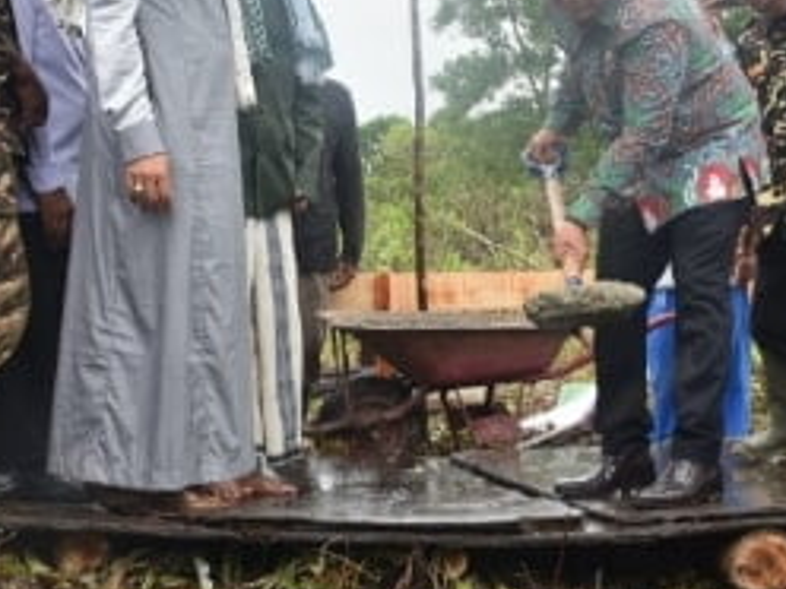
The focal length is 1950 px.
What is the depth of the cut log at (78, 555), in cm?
489.8
